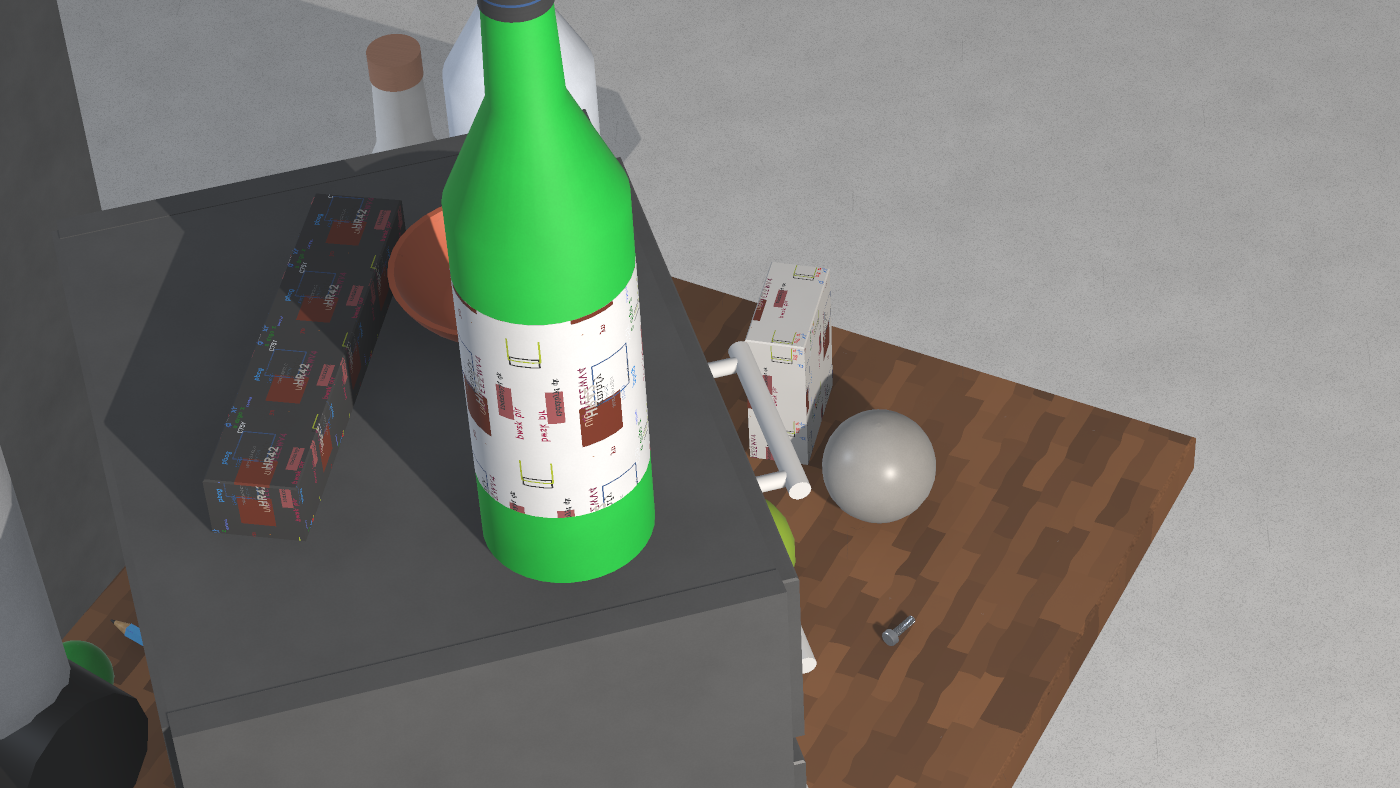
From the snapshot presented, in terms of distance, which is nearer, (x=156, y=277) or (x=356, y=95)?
(x=156, y=277)

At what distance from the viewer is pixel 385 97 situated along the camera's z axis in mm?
1893

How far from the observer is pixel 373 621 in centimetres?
146.9

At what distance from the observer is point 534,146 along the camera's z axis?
1337 mm

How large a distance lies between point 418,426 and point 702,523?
0.476 ft

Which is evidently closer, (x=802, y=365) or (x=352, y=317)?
(x=352, y=317)

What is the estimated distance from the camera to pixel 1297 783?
9.262 feet

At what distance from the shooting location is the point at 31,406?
2445mm

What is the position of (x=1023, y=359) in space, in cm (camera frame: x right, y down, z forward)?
(30.2, -3.2, 320.7)

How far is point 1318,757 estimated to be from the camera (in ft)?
9.324

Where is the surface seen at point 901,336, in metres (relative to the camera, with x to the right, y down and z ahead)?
(0.190, -0.054, 3.238)

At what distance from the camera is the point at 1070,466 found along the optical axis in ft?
6.743

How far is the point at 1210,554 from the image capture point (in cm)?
301.5

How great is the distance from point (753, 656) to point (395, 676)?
0.158m

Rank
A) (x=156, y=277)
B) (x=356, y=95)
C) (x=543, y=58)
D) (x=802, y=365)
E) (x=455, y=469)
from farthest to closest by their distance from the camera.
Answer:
(x=356, y=95) > (x=802, y=365) > (x=156, y=277) > (x=455, y=469) > (x=543, y=58)

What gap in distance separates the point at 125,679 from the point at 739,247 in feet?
4.779

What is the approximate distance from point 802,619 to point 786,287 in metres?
0.203
